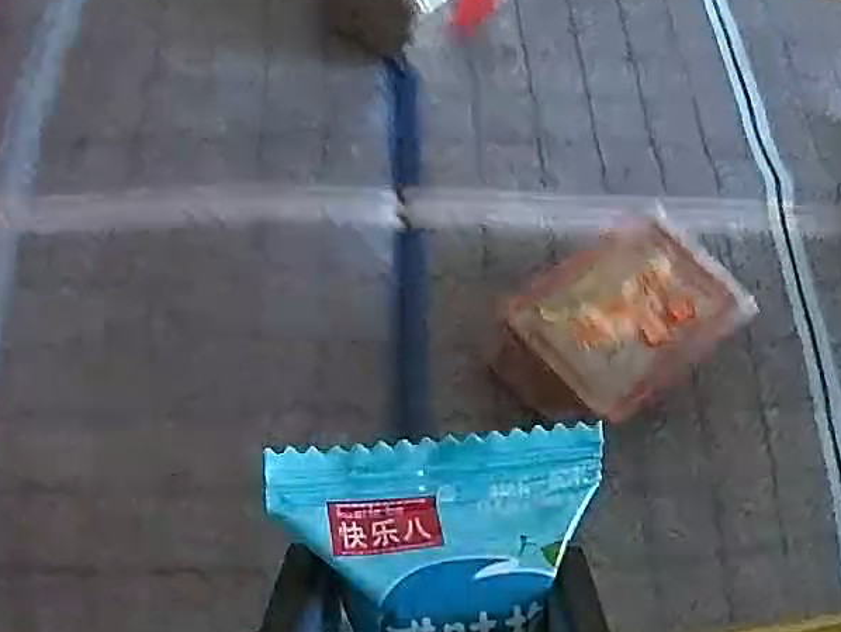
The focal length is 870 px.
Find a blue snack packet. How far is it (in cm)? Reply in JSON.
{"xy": [438, 535], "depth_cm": 10.4}
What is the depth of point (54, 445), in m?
0.17
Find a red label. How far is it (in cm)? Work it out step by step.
Pixel: (367, 528)
Edge pixels: (330, 530), (438, 522)
Apparent span = √((438 − 330)² + (530 − 522)²) = 108 px
Physical span ≈ 1.3 cm
Depth = focal length × physical span ÷ apparent span = 870 × 1.3 ÷ 108 = 10.5 cm
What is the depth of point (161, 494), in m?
0.17
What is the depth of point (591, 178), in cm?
21.9
